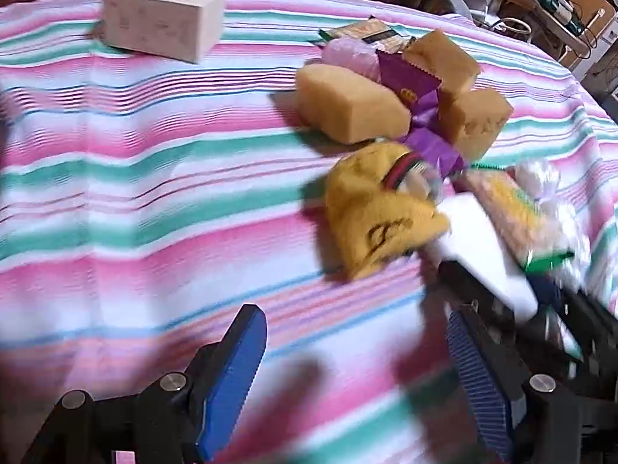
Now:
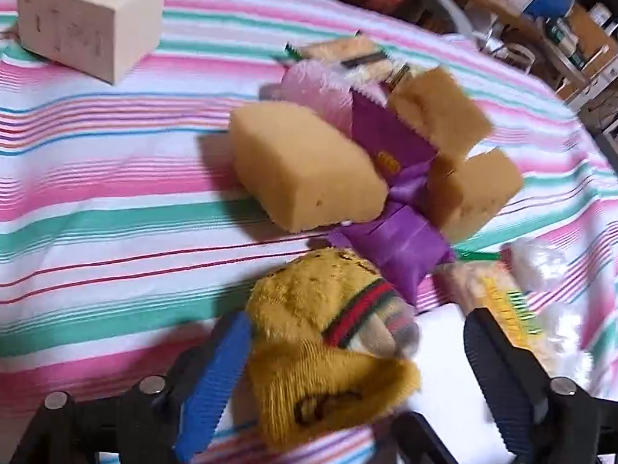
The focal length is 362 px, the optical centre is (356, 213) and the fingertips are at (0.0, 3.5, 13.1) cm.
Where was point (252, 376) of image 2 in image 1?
[333, 228]
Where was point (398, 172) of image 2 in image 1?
[416, 101]
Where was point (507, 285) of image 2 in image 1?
[512, 185]
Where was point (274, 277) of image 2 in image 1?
[344, 160]
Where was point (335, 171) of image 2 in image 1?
[374, 96]
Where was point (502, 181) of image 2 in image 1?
[495, 106]
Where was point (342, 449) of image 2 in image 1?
[402, 290]
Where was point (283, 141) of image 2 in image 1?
[335, 81]
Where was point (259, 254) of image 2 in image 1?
[327, 162]
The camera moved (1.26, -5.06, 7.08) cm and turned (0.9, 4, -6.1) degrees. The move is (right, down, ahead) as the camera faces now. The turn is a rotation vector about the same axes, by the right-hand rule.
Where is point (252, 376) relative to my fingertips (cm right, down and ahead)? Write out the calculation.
Match in image 1: (333, 228)
Lens distortion: too large to triangulate
Estimated depth: about 11.4 cm
Right of the camera: about -3.6 cm
Down from the camera: about 5.7 cm
Offset = (right, down, depth) - fingertips = (-3.6, 5.7, 11.4) - (0.0, 3.5, 13.1) = (-3.6, 2.2, -1.7) cm
Between the fingers? maybe
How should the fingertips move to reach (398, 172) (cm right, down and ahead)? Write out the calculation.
Match in image 1: (416, 101)
Lens distortion: too large to triangulate
Estimated depth: about 17.5 cm
Right of the camera = (x - centre x) * depth / focal length = (398 - 356) * 17.5 / 362 = 2.0 cm
Down from the camera = (y - centre y) * depth / focal length = (172 - 213) * 17.5 / 362 = -2.0 cm
Offset = (right, down, depth) - fingertips = (2.0, -2.0, 17.5) - (0.0, 3.5, 13.1) = (2.0, -5.5, 4.4) cm
Between the fingers? no
